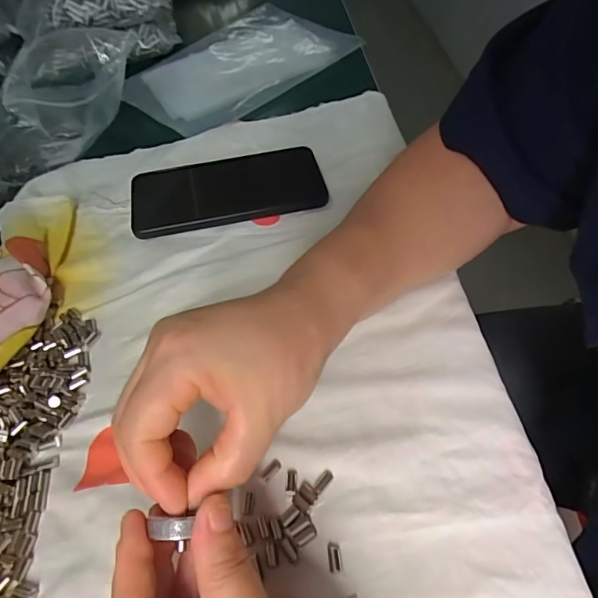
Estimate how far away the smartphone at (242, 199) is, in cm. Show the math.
Edge pixels: (131, 209), (322, 174)
Real size parallel to the image plane ≈ 17.0 cm
Size in pixels = sqrt((322 - 131)^2 + (209 - 174)^2) = 194 px
Focal length ≈ 460 px
Distance = focal length * real size / size in pixels = 460 * 17.0 / 194 = 40.3 cm
